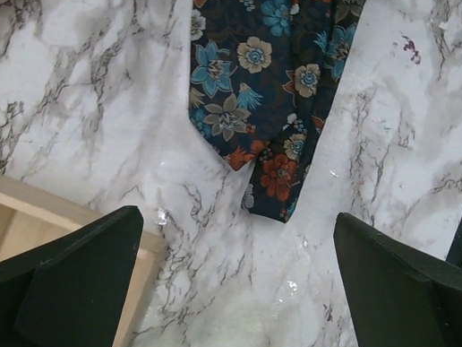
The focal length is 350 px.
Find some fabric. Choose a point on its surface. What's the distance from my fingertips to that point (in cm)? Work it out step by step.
Where the fingertips would meet: pixel (230, 222), depth: about 14.9 cm
Fabric: pixel (272, 44), depth: about 25.3 cm
Forward = object depth - fingertip depth = 25.3 - 14.9 = 10.4 cm
Right of the fingertips: about 2.6 cm
Down from the fingertips: about -11.5 cm
Total distance = sqrt(forward^2 + right^2 + down^2) = sqrt(10.4^2 + 2.6^2 + (-11.5)^2) = 15.7 cm
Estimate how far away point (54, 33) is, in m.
0.26
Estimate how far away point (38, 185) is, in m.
0.26
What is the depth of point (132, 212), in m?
0.14
